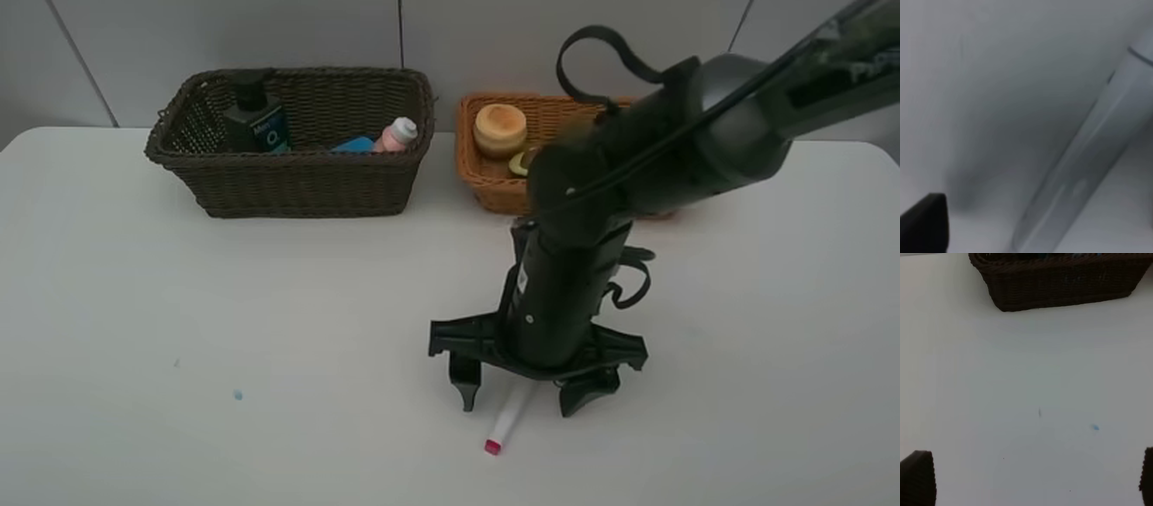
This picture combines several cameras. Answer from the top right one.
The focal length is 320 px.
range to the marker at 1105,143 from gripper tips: 3.2 cm
